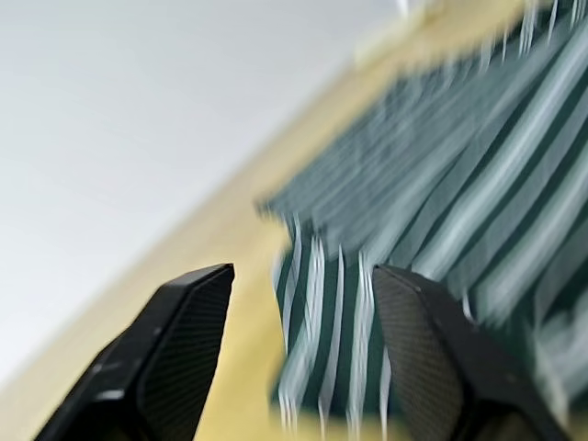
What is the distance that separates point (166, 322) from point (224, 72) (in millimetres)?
705

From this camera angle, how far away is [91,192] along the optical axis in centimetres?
56.8

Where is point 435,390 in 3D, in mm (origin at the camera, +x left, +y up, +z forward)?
(-29, -33, 60)

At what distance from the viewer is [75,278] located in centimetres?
59.1

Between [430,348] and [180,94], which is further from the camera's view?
[180,94]

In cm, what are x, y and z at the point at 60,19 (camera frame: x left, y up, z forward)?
(42.2, 39.0, 47.8)

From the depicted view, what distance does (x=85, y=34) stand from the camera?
50.2 cm

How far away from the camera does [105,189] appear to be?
1.897 feet

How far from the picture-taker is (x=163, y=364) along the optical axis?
57mm

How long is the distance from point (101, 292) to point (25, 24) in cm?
50.8

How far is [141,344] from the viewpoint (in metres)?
0.06

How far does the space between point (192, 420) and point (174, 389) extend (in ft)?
0.05

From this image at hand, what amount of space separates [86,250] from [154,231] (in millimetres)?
135

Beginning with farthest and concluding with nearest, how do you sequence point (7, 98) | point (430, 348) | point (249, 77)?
1. point (249, 77)
2. point (7, 98)
3. point (430, 348)

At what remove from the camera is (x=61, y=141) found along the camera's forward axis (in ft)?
1.73

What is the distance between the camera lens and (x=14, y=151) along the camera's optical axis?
498mm

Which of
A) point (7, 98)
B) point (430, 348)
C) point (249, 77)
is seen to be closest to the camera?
point (430, 348)

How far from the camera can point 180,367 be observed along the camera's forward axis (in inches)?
2.48

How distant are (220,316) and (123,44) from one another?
67.3 cm

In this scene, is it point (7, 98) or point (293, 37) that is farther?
point (293, 37)

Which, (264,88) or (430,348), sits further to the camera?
(264,88)

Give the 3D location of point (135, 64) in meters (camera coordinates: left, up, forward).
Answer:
(0.323, 0.347, 0.550)

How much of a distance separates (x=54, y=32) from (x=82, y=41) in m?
0.04
